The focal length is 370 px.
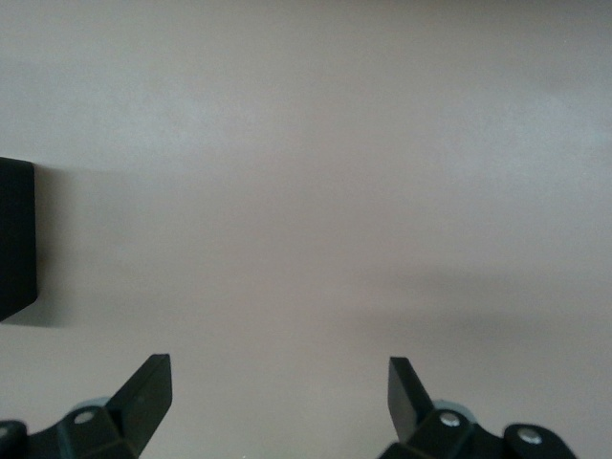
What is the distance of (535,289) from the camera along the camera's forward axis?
0.574m

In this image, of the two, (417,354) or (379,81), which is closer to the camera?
(379,81)

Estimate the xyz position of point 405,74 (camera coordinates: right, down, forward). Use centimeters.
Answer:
(14.2, -22.8, 53.5)

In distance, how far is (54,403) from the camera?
603 mm

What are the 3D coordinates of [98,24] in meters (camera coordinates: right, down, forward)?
(-0.303, -0.299, 0.530)

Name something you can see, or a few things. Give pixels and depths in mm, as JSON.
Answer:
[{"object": "tray", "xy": [16, 239], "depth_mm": 520}]

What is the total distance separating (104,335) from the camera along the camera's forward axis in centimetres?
58.9

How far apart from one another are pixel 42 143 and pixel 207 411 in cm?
49.0

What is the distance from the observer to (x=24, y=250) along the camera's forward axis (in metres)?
0.537

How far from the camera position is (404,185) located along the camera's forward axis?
0.556 metres

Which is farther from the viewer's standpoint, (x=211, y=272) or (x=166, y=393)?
(x=211, y=272)

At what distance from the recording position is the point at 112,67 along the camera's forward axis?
0.537 m

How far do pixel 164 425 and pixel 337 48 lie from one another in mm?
651

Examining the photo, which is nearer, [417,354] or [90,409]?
[90,409]

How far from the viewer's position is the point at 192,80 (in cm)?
53.9

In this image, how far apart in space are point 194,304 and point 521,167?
1.778 feet

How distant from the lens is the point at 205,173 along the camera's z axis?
556mm

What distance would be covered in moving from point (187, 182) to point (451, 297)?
1.455ft
